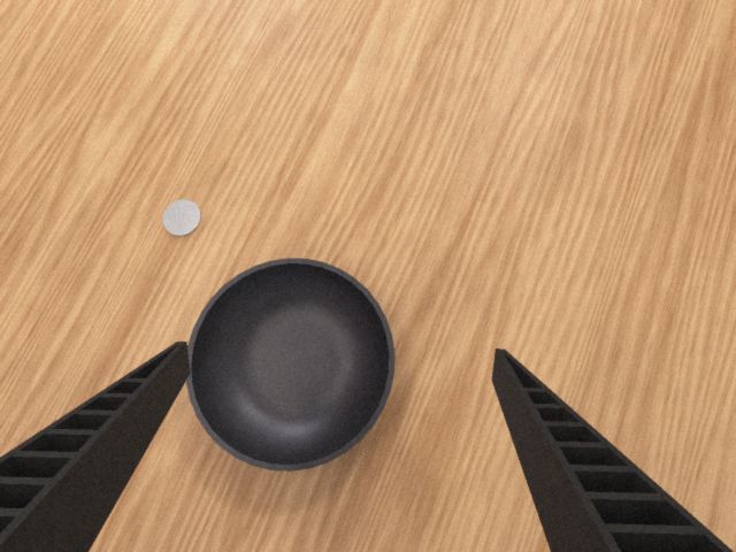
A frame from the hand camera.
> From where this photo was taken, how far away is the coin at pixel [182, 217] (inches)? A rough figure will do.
Approx. 12 in.
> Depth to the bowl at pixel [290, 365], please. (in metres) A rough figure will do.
Approx. 0.27 m.
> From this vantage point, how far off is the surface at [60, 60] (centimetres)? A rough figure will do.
Approx. 33 cm.
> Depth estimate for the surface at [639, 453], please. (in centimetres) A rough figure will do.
Approx. 26 cm.
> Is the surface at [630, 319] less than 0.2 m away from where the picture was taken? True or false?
False.
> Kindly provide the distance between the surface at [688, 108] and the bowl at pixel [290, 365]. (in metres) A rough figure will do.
Approx. 0.29 m.
